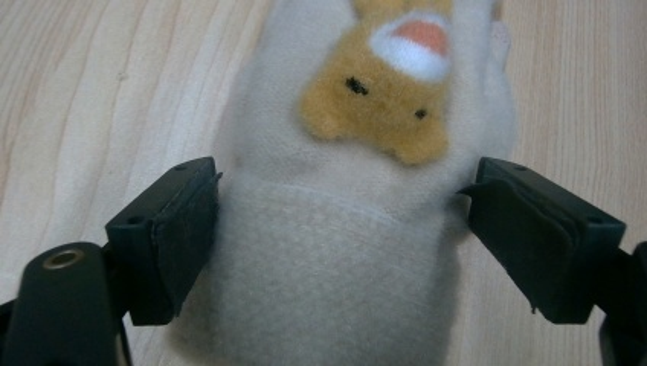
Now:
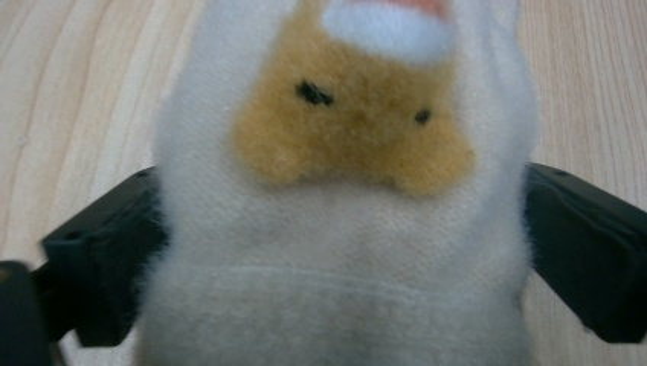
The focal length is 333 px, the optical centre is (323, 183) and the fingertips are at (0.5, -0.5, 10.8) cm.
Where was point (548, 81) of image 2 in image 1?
[527, 93]
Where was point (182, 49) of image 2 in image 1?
[252, 21]
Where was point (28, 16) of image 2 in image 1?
out of view
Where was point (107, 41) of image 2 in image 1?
[191, 6]
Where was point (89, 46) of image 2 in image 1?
[176, 7]
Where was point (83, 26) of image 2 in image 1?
out of view
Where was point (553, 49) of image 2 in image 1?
[534, 69]
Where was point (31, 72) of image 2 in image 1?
[127, 22]
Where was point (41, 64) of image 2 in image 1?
[136, 17]
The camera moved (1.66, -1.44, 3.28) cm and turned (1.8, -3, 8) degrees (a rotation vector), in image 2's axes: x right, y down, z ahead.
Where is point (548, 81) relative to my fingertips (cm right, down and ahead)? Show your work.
In image 1: (527, 93)
Lens distortion: small
With the camera's turn undone = (527, 93) rotated by (-1.8, 3, -8) degrees = (535, 72)
Disparity in x = 535 - 548 = -13 px
Pixels from centre = 535 - 323 = 212 px
Depth = (focal length * move right - pixels from centre * move ahead) / disparity = (333 * 1.66 - 212 * 3.28) / (-13) = (552.78 - 695.36) / (-13) = -142.58 / (-13) = 11.0 cm
Right of the camera = (x - centre x) * depth / focal length = (548 - 323) * 11.0 / 333 = 7.4 cm
Down from the camera = (y - centre y) * depth / focal length = (81 - 183) * 11.0 / 333 = -3.4 cm
Offset = (right, down, depth) - fingertips = (7.4, -3.4, 11.0) - (0.5, -0.5, 10.8) = (6.9, -2.9, 0.2) cm
Would closing now pinch that exact spot? no
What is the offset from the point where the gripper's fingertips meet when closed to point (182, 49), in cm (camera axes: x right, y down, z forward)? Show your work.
In image 1: (252, 21)
Lens distortion: small
With the camera's turn undone = (252, 21) rotated by (-1.8, 3, -8) degrees = (250, 45)
Disparity in x = 250 - 182 = 68 px
Pixels from centre = 250 - 323 = -73 px
Depth = (focal length * move right - pixels from centre * move ahead) / disparity = (333 * 1.66 - (-73) * 3.28) / 68 = (552.78 - (-239.44)) / 68 = 792.22 / 68 = 11.7 cm
Right of the camera = (x - centre x) * depth / focal length = (182 - 323) * 11.7 / 333 = -5.0 cm
Down from the camera = (y - centre y) * depth / focal length = (49 - 183) * 11.7 / 333 = -4.7 cm
Offset = (right, down, depth) - fingertips = (-5.0, -4.7, 11.7) - (0.5, -0.5, 10.8) = (-5.5, -4.2, 0.9) cm
Would closing now pinch that exact spot? no
